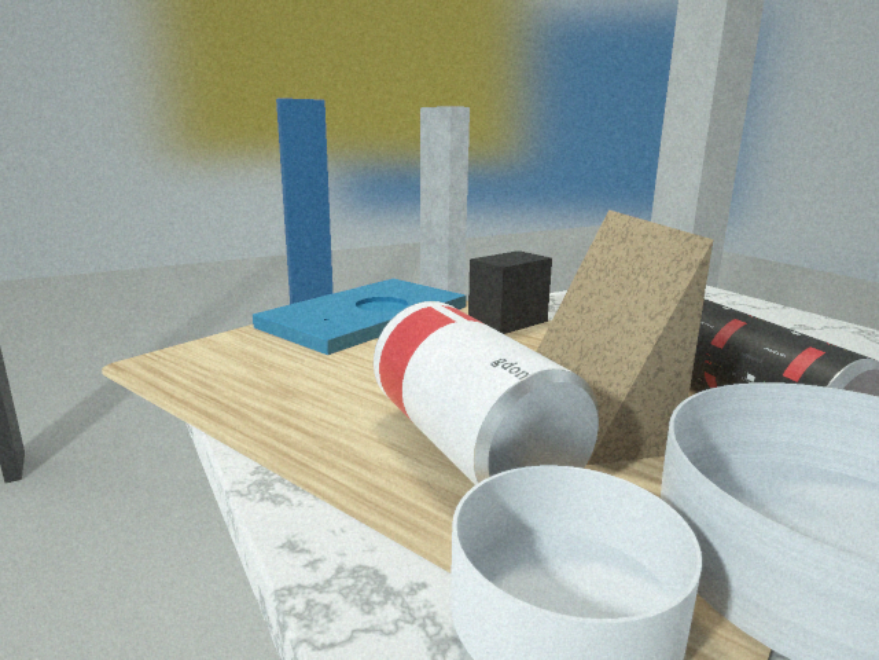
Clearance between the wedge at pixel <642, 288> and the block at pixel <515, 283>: 9.7 cm
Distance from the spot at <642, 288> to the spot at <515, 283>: 17.9 cm
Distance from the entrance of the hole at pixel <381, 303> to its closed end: 0.5 cm
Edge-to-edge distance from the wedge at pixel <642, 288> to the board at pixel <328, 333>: 13.5 cm
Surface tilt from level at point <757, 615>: 88 deg
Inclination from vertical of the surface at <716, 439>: 2 deg
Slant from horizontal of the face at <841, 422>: 89 deg
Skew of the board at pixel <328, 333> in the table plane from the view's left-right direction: 50 deg
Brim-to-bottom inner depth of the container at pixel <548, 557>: 3.1 cm
